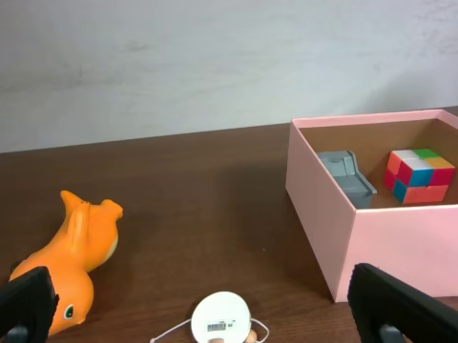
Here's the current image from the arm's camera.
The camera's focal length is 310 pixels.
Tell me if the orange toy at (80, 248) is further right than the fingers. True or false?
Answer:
False.
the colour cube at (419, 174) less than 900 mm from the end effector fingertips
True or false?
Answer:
True.
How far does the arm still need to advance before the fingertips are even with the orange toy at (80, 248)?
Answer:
147 mm ahead.
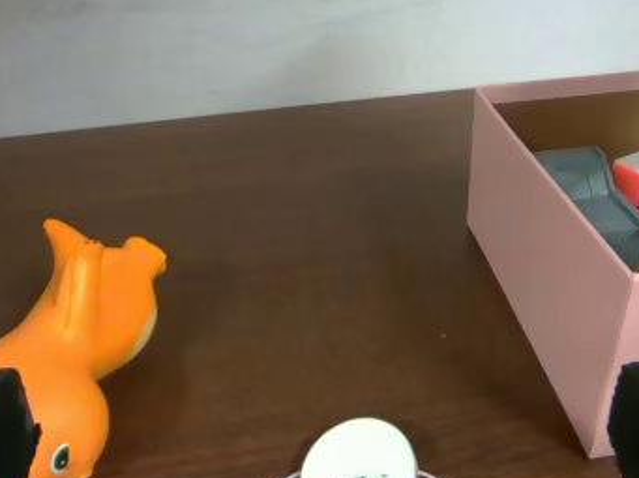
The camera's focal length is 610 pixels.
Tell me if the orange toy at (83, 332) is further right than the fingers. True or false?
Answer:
False.
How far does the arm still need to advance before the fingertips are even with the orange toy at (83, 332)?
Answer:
149 mm ahead.
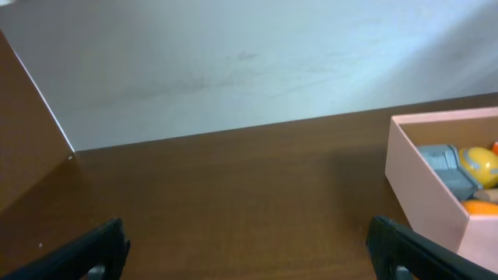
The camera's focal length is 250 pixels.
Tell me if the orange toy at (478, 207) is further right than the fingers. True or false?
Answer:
True.
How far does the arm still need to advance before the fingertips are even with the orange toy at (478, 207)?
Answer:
127 mm ahead.
